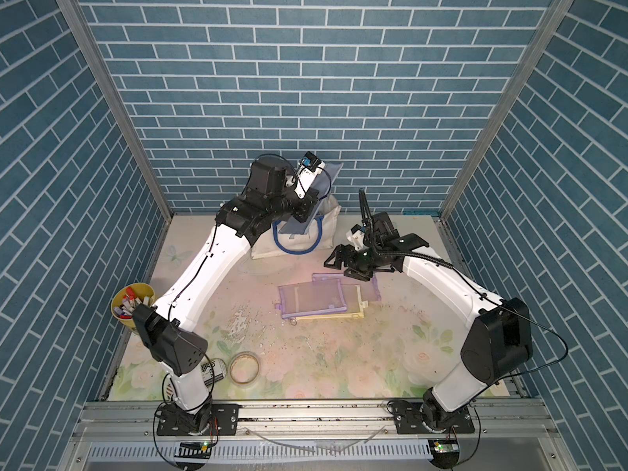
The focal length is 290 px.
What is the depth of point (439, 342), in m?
0.89
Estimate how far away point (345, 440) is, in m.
0.72
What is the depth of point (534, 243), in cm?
79.9
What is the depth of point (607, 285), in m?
0.61
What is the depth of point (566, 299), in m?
0.71
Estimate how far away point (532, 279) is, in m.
0.81
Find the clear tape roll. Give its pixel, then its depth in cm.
(244, 369), 83.5 cm
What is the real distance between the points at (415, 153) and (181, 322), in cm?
96.3
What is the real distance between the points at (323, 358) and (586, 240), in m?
0.71
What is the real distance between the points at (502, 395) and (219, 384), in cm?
78.2
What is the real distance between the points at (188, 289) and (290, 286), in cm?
57.3
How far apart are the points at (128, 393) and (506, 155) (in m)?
1.32
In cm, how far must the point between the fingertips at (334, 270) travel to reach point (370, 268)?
13.7
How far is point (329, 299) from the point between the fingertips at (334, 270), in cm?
16.3
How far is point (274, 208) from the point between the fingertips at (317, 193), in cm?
18.1
